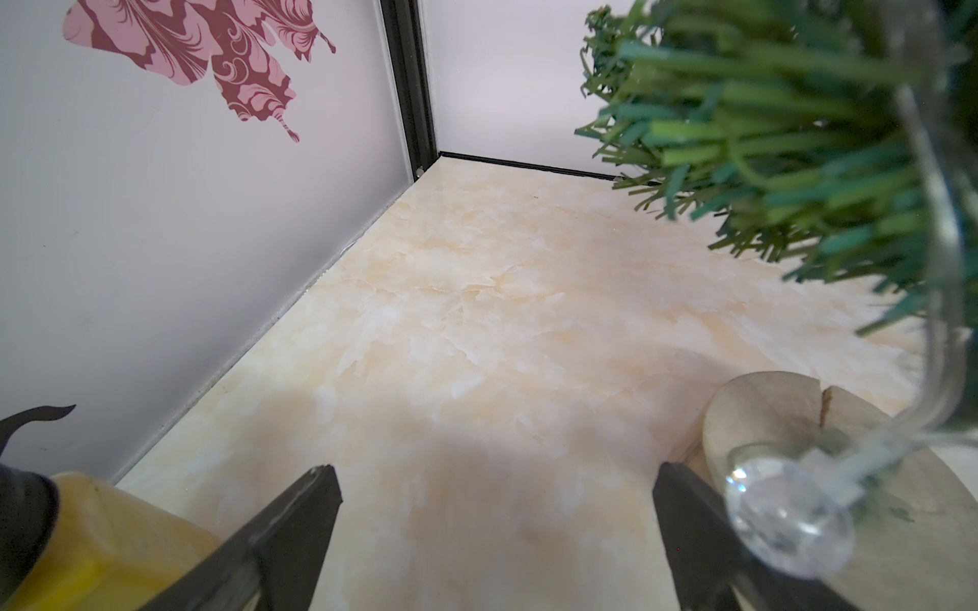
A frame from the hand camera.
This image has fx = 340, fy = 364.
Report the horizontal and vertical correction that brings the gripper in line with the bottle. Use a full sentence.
Lining the jaws up with the bottle requires a translation of 0.113 meters left and 0.014 meters down.

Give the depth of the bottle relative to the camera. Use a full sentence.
The estimated depth of the bottle from the camera is 0.095 meters.

